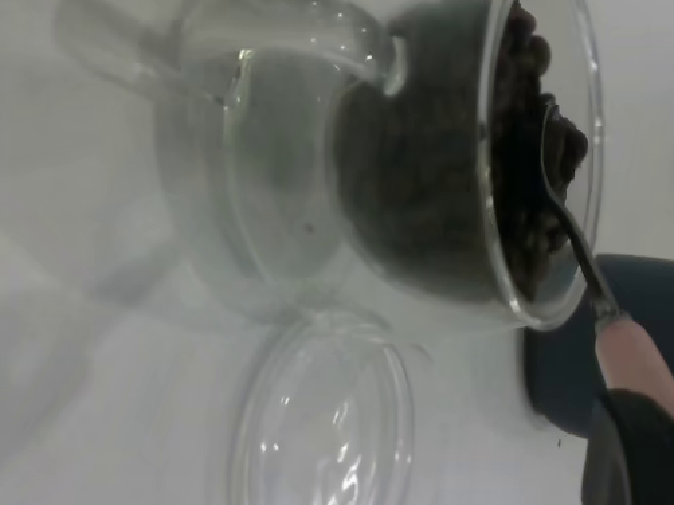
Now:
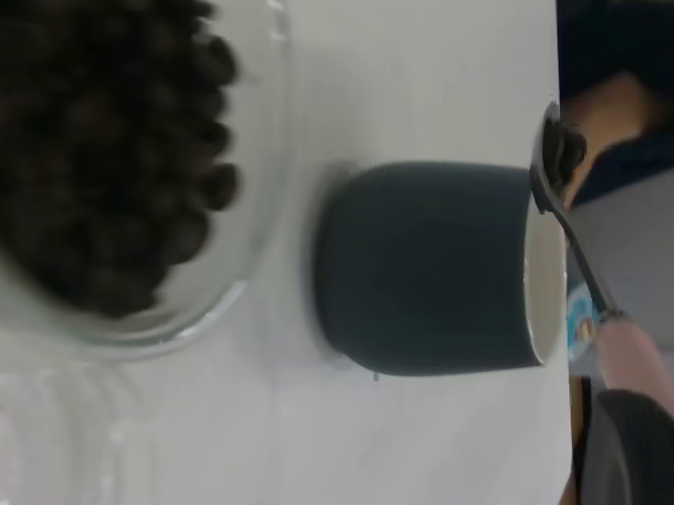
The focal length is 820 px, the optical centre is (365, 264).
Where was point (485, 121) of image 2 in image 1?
[656, 232]
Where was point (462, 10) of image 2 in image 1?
[644, 133]
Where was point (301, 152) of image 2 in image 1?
hidden
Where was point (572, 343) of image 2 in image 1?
out of view
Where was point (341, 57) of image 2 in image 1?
hidden
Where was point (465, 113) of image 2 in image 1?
[641, 222]
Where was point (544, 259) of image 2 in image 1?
out of view
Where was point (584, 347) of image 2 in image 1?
out of view
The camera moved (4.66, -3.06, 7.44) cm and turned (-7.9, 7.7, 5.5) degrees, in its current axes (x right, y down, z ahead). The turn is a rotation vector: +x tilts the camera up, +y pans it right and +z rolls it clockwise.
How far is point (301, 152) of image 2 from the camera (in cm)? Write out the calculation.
Same point in image 1: hidden, so can't triangulate
Depth by eye ~ 33.3 cm
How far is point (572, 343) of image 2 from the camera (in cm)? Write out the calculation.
Same point in image 1: out of view, so can't triangulate
Depth by eye ~ 141.0 cm
